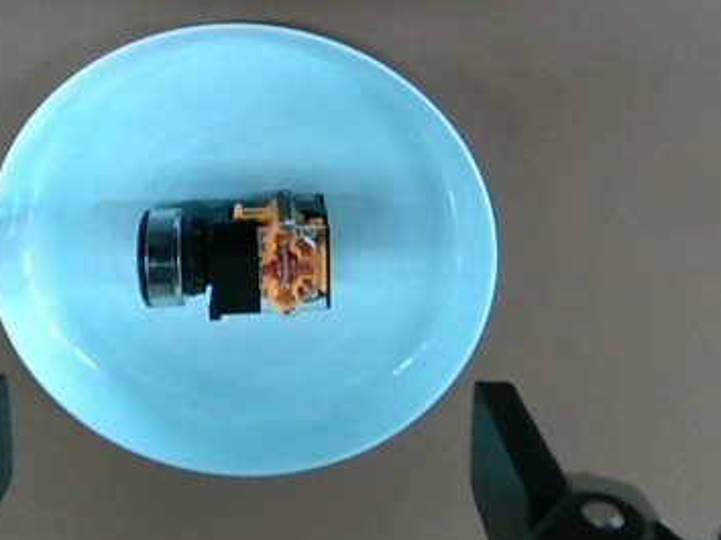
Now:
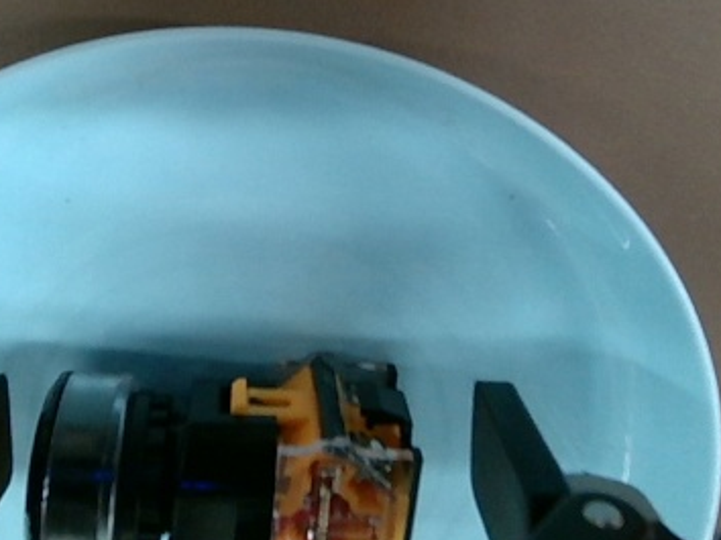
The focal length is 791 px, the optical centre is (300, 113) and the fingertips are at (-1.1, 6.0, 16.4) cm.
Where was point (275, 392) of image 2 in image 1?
[257, 208]
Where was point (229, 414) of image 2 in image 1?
[233, 219]
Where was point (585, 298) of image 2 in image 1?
[418, 146]
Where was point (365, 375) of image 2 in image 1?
[306, 199]
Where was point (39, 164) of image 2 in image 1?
[124, 101]
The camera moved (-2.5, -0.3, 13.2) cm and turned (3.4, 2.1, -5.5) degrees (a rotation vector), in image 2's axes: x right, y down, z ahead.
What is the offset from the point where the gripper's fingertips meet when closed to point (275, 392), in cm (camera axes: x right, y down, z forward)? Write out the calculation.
Same point in image 1: (257, 208)
Lens distortion: small
Corrected for the turn = (257, 208) rotated by (-3.4, -2.1, 5.5) degrees = (216, 250)
Disparity in y = 250 - 392 = -142 px
Pixels from centre = 250 - 113 = 137 px
Depth = (focal length * move down - pixels from centre * move ahead) / disparity = (791 * (-0.3) - 137 * 13.2) / (-142) = (-237.3 - 1808.4) / (-142) = -2045.7 / (-142) = 14.4 cm
Right of the camera = (x - centre x) * depth / focal length = (275 - 300) * 14.4 / 791 = -0.5 cm
Down from the camera = (y - centre y) * depth / focal length = (392 - 113) * 14.4 / 791 = 5.1 cm
Offset = (right, down, depth) - fingertips = (-0.5, 5.1, 14.4) - (-1.1, 6.0, 16.4) = (0.6, -0.9, -2.0) cm
Between the fingers? maybe
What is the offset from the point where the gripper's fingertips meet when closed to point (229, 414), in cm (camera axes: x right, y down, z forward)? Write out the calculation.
Same point in image 1: (233, 219)
Lens distortion: small
Corrected for the turn = (233, 219) rotated by (-3.4, -2.1, 5.5) degrees = (191, 259)
Disparity in y = 259 - 414 = -155 px
Pixels from centre = 259 - 113 = 146 px
Depth = (focal length * move down - pixels from centre * move ahead) / disparity = (791 * (-0.3) - 146 * 13.2) / (-155) = (-237.3 - 1927.2) / (-155) = -2164.5 / (-155) = 14.0 cm
Right of the camera = (x - centre x) * depth / focal length = (229 - 300) * 14.0 / 791 = -1.3 cm
Down from the camera = (y - centre y) * depth / focal length = (414 - 113) * 14.0 / 791 = 5.3 cm
Offset = (right, down, depth) - fingertips = (-1.3, 5.3, 14.0) - (-1.1, 6.0, 16.4) = (-0.2, -0.7, -2.4) cm
Between the fingers? yes
